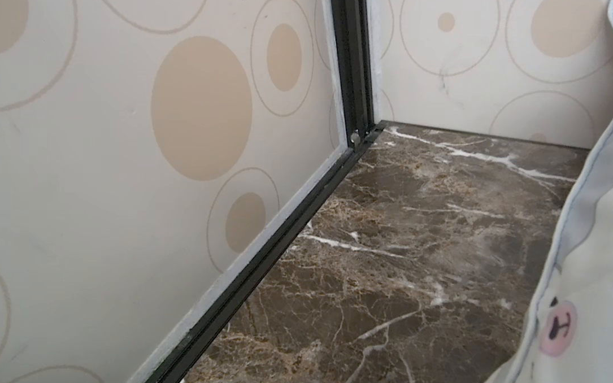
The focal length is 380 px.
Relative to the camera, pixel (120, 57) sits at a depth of 10.3in.
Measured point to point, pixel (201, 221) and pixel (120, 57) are 5.1in apart.
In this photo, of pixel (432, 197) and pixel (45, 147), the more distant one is pixel (432, 197).
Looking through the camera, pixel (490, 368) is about 8.1in away.
